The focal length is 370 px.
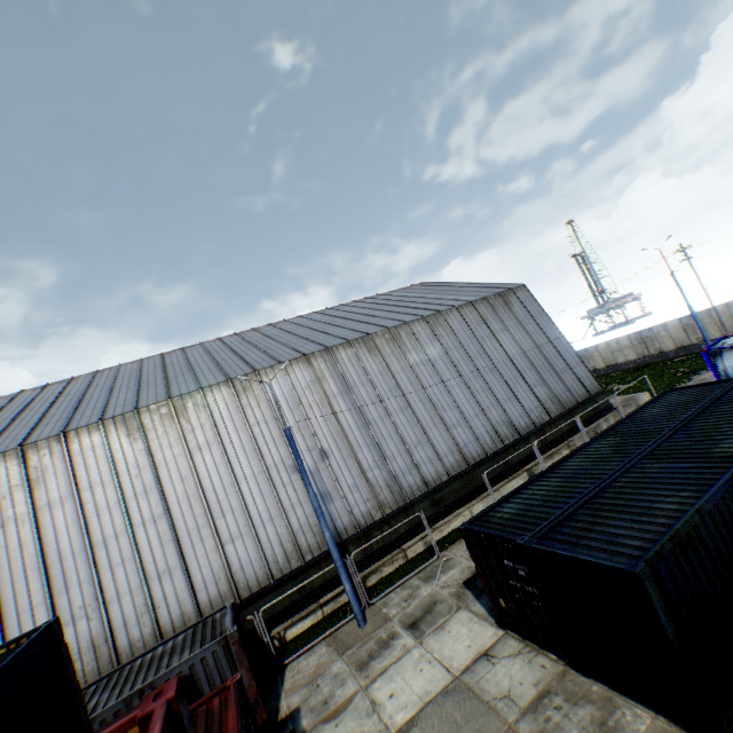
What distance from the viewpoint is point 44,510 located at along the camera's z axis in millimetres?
14742

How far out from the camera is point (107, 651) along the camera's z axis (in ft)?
44.0

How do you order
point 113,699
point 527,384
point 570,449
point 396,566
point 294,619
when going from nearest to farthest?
point 113,699 < point 294,619 < point 396,566 < point 570,449 < point 527,384

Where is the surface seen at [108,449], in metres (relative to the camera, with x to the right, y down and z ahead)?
(-11.41, 3.67, 16.19)

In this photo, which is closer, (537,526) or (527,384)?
(537,526)

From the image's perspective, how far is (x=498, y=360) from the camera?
24766mm

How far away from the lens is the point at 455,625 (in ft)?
37.7

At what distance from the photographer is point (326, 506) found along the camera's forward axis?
17656mm

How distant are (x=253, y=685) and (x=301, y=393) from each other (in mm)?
12219

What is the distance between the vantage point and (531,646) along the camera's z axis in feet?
31.2

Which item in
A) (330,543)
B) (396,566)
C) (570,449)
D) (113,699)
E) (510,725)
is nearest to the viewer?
(510,725)

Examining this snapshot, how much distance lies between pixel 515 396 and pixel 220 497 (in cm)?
1818

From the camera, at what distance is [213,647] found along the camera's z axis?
33.4ft

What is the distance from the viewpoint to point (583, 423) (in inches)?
966

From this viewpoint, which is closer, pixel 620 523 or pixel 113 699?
pixel 620 523

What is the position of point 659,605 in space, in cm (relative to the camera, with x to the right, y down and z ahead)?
(500, 408, 627)

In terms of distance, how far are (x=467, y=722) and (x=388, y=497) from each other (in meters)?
10.6

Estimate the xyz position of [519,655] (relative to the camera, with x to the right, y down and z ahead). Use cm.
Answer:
(392, 742, 941)

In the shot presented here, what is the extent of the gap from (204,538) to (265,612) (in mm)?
3975

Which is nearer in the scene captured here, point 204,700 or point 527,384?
point 204,700

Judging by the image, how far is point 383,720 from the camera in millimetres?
9164

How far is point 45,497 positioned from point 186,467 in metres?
5.22

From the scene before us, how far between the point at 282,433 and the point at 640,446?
14757 millimetres
